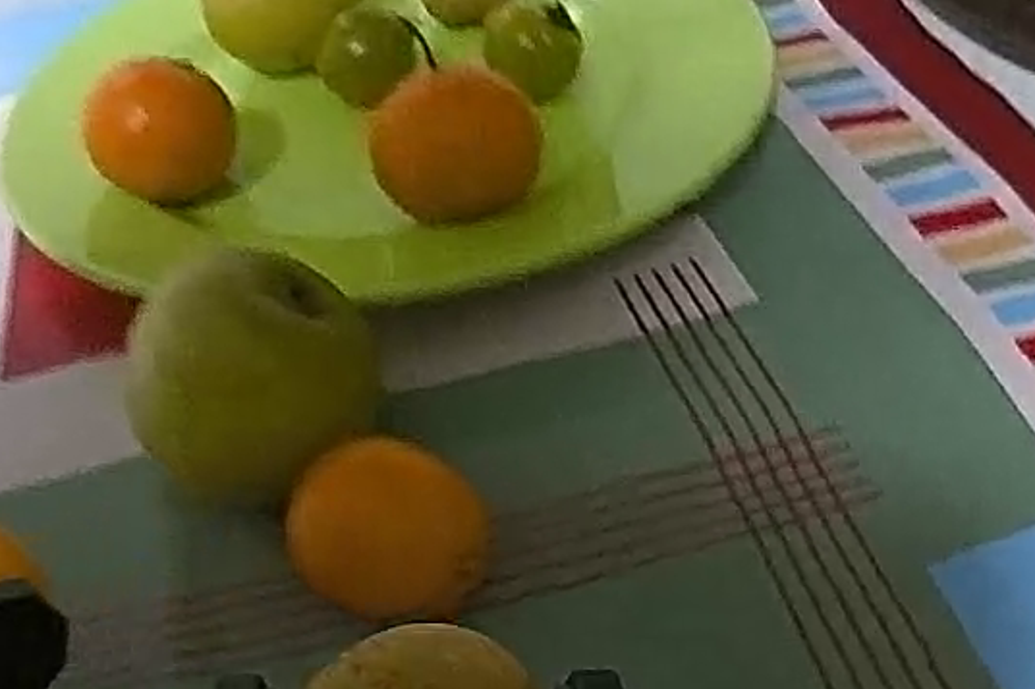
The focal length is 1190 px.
Hey, quick question: would the green apple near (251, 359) be narrow enough for the gripper if the fingers open to 0.77 inches? Write 1 for yes and 0 for no. Answer: 0
Which lateral direction should the green apple be displaced in so that it is horizontally centred in the frame, the camera remaining stationary? Answer: Right
